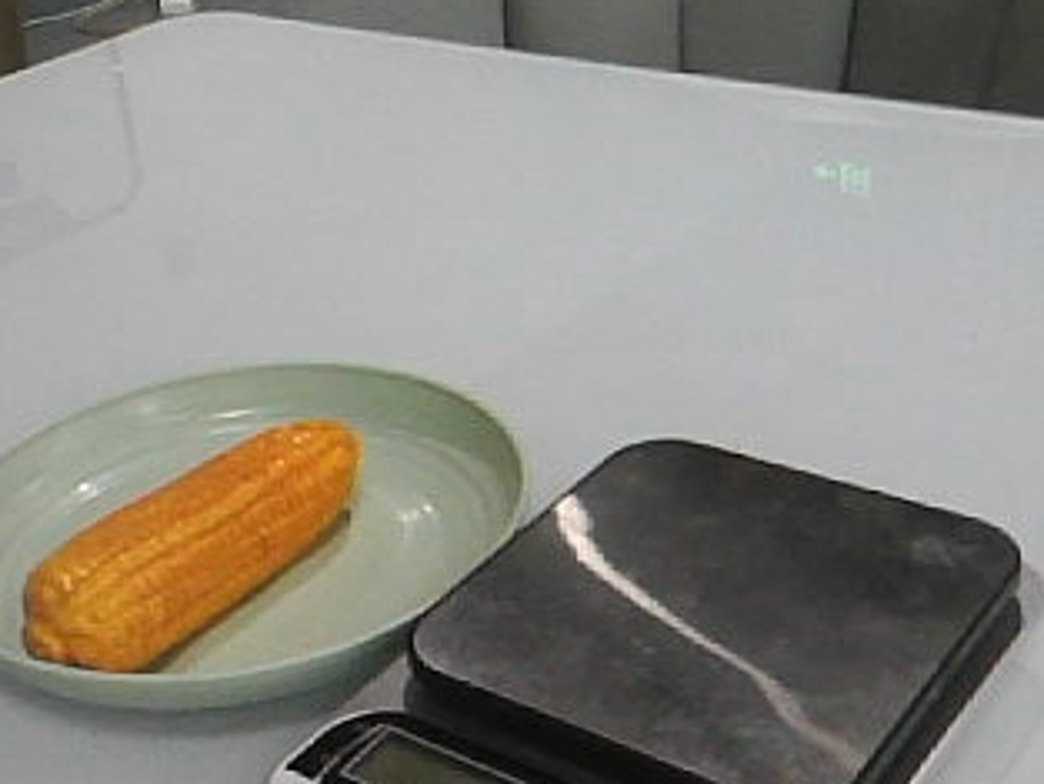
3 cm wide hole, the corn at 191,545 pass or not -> No.
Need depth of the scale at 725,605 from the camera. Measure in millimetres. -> 459 mm.
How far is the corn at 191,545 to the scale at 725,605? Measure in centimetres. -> 16.6 cm.
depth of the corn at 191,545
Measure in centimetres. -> 50.6 cm.
